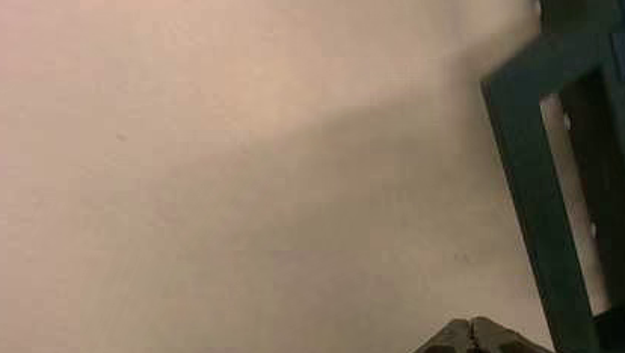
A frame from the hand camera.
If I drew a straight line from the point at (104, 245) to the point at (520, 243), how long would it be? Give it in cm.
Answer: The actual distance between the point at (104, 245) and the point at (520, 243) is close to 20.5 centimeters.
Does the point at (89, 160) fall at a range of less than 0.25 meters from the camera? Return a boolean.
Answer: false
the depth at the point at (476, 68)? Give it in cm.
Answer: From the lens, the point at (476, 68) is about 30.1 centimeters away.
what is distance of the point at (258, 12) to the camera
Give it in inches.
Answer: The camera sees the point at (258, 12) at a depth of 12.2 inches.
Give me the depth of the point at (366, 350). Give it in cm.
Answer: In camera coordinates, the point at (366, 350) has a depth of 33.5 centimeters.
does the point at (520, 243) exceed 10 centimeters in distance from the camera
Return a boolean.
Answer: true
